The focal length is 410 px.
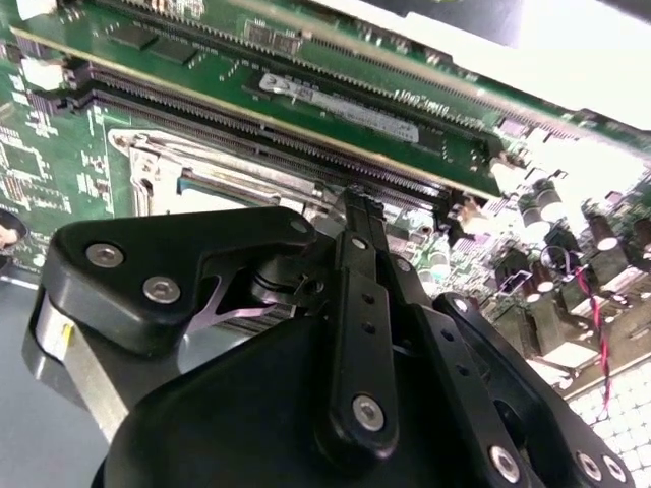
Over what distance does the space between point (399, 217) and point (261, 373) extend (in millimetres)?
108

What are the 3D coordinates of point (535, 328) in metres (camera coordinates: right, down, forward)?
(0.095, 0.039, 0.180)

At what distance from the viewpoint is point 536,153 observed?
0.14 meters

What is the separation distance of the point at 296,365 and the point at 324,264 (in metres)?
0.04

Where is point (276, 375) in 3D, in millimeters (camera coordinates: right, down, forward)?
(-8, 23, 70)

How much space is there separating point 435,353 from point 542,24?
0.200 ft

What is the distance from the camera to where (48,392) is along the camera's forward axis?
198 mm

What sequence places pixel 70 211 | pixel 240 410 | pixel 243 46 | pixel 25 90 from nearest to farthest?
pixel 240 410 < pixel 243 46 < pixel 25 90 < pixel 70 211

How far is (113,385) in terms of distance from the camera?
0.06m

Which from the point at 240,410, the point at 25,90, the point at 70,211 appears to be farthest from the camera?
the point at 70,211

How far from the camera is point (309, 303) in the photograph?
106 millimetres

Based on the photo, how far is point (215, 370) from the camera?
66mm

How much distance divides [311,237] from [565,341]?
11.8 cm

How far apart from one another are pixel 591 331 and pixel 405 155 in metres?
0.12

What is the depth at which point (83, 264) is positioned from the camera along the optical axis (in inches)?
2.70

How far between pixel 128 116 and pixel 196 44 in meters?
0.05

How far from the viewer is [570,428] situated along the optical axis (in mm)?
84

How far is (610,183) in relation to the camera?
0.455 feet

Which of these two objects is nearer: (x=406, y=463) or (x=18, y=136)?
(x=406, y=463)

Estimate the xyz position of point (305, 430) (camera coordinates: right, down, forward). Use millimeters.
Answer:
(-3, 30, 63)

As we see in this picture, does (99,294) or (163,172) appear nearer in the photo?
(99,294)

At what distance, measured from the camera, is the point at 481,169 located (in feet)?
0.39

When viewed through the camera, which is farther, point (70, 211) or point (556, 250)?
point (70, 211)
